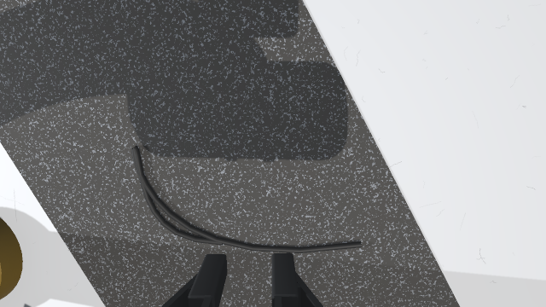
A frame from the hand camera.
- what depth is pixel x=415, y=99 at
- Approx. 7.8 inches.
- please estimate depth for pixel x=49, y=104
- Approx. 8.6 inches.
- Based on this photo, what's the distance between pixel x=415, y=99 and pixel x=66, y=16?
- Approx. 10.3 inches.
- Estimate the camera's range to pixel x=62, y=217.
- Approx. 9.1 inches.
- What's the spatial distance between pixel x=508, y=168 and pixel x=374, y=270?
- Approx. 4.8 inches.
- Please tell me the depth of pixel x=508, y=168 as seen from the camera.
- Approx. 7.9 inches.
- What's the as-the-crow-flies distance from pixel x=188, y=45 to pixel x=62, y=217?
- Approx. 6.8 inches.
